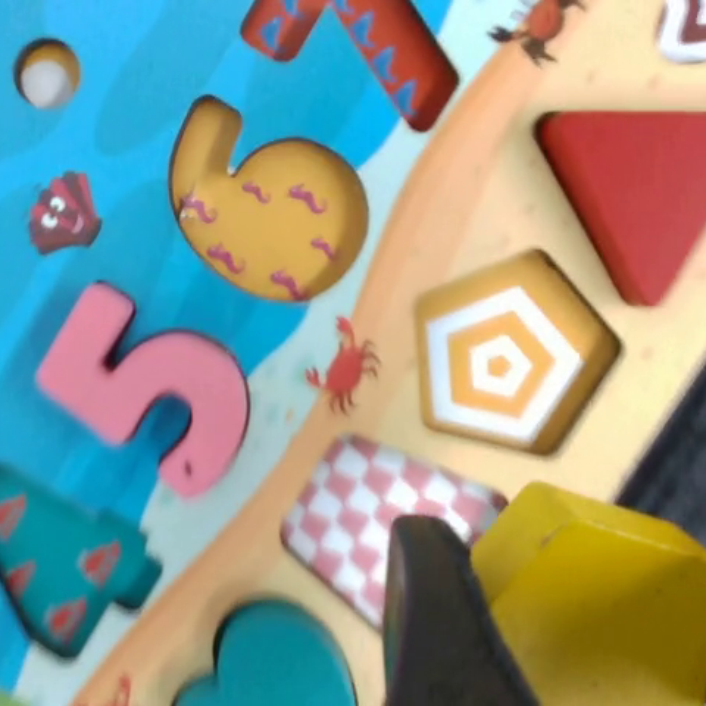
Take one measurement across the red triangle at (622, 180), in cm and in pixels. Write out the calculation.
Actual size ~ 3.1 cm
Edges: (622, 113), (622, 296)
Size in the image = 296 - 113 = 183 px
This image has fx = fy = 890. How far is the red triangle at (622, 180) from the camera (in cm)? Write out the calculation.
Depth = focal length * actual size / size in the image = 890 * 3.1 / 183 = 15.1 cm
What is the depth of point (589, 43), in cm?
15.5
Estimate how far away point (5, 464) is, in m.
0.17
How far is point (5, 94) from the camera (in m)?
0.17
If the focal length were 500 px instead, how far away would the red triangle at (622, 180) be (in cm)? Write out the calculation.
Depth = focal length * actual size / size in the image = 500 * 3.1 / 183 = 8.5 cm
